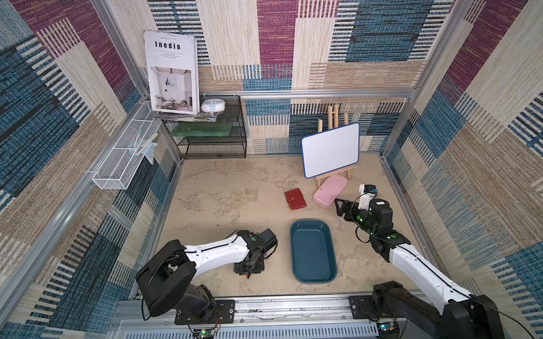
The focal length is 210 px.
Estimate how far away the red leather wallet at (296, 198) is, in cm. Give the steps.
Real size ≈ 10.4 cm
Endpoints: (291, 189), (300, 208)
Size in pixels = √((300 − 291)² + (208 − 189)²) = 21 px
Depth = focal length × real size / size in pixels = 210 × 10.4 / 21 = 104.0 cm
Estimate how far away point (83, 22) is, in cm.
65.2
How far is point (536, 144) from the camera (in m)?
0.54
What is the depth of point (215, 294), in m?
0.79
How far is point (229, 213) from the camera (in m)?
1.01
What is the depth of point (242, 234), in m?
0.63
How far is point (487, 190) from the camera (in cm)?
66.8
